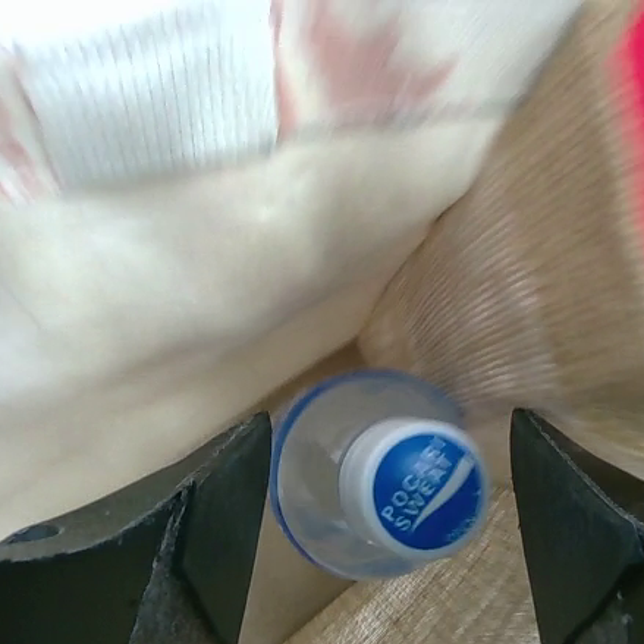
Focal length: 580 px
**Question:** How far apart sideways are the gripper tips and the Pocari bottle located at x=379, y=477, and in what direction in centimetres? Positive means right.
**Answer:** -0.2

